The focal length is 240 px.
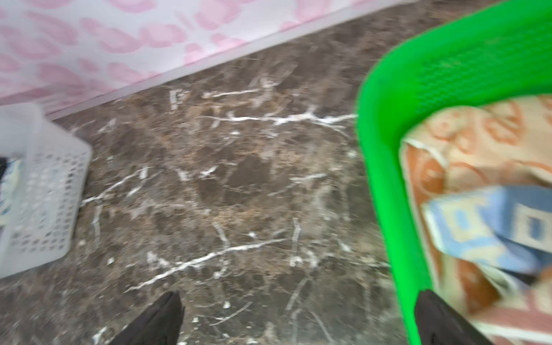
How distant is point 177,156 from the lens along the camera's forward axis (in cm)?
41.5

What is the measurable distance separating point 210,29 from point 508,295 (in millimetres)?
477

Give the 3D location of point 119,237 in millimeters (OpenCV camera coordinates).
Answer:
(-257, 100, 432)

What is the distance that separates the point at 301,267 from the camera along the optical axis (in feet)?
0.973

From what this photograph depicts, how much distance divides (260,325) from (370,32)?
38.2 cm

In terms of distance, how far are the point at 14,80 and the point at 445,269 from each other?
0.771m

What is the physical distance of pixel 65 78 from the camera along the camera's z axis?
1.675 ft

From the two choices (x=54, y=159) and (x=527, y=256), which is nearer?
(x=527, y=256)

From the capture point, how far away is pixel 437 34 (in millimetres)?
190

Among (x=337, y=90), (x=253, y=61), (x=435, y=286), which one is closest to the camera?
(x=435, y=286)

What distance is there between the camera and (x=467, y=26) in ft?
0.596

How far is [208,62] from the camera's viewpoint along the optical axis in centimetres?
43.2

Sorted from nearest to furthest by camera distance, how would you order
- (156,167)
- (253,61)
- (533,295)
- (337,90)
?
(533,295)
(337,90)
(253,61)
(156,167)

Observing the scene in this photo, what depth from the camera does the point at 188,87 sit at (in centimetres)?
43.6

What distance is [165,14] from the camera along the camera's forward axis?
37.4 centimetres

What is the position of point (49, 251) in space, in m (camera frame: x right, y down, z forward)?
(-0.366, 0.120, 0.434)

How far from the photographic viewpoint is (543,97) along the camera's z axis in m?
0.202

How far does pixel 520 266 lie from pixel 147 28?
53.3 cm

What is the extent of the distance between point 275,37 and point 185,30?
145mm

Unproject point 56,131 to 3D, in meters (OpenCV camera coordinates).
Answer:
(-0.356, -0.065, 0.431)

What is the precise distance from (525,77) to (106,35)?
564 mm

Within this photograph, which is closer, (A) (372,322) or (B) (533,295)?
(B) (533,295)
